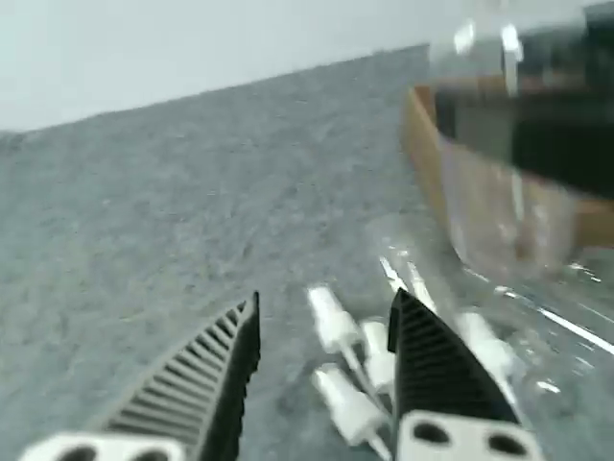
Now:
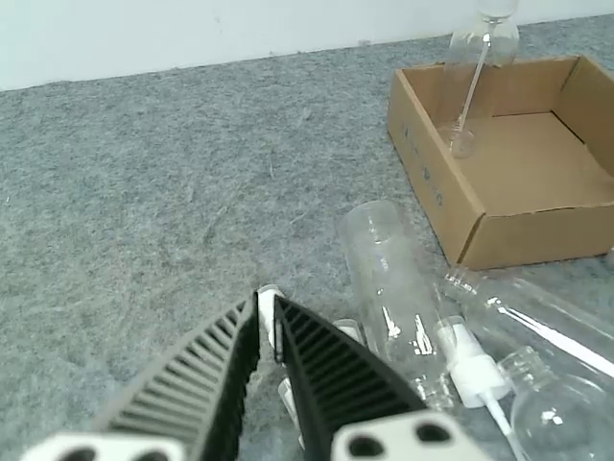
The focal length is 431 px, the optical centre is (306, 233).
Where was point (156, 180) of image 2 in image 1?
[198, 200]
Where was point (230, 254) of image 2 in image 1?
[266, 264]
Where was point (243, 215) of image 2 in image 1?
[275, 228]
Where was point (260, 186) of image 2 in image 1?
[289, 200]
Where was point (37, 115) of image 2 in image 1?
[90, 147]
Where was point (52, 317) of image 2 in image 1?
[122, 327]
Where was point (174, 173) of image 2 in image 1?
[213, 193]
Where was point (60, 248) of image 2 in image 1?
[123, 267]
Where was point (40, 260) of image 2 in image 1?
[108, 279]
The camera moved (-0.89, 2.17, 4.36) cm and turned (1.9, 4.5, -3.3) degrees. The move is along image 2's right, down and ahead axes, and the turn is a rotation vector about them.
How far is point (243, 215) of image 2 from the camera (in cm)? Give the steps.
Match in image 1: (275, 228)
Lens distortion: small
With the camera's turn undone = (275, 228) rotated by (-1.9, -4.5, 3.3) degrees = (241, 240)
Shift in y = 240 - 215 = 25 px
Pixels from centre = 240 - 233 = 7 px
Depth = (focal length × move down - pixels from centre × move ahead) / shift = (431 × 2.17 - 7 × 4.36) / 25 = (935.27 - 30.52) / 25 = 904.75 / 25 = 36.2 cm
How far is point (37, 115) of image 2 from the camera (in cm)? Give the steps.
Match in image 1: (90, 147)
Lens distortion: small
With the camera's turn undone = (90, 147) rotated by (-1.9, -4.5, 3.3) degrees = (53, 145)
Shift in y = 145 - 115 = 30 px
Pixels from centre = 145 - 233 = -88 px
Depth = (focal length × move down - pixels from centre × move ahead) / shift = (431 × 2.17 - (-88) × 4.36) / 30 = (935.27 - (-383.68)) / 30 = 1318.95 / 30 = 44.0 cm
